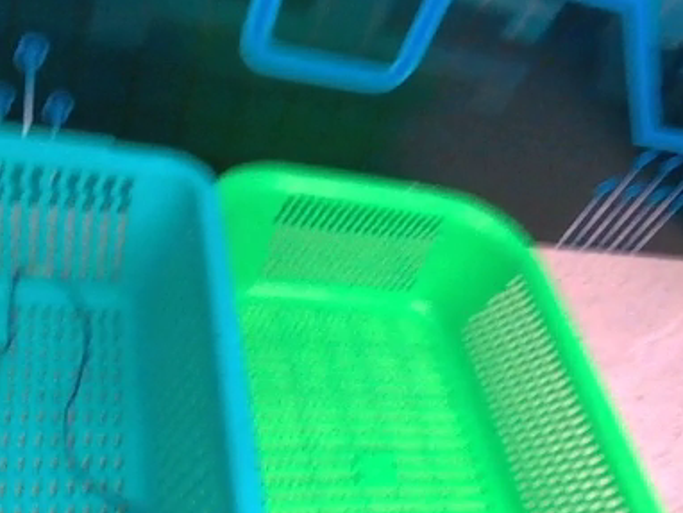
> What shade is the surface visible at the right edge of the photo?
Pale pink
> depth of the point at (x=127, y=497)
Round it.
About 39 cm
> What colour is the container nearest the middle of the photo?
It is bright green.
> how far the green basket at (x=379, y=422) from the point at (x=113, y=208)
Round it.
About 23 cm
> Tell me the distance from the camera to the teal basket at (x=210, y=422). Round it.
About 34 cm
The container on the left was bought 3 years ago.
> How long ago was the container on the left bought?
3 years ago
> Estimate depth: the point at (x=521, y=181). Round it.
About 65 cm
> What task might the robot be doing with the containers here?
Possibly sorting thin cords or wires
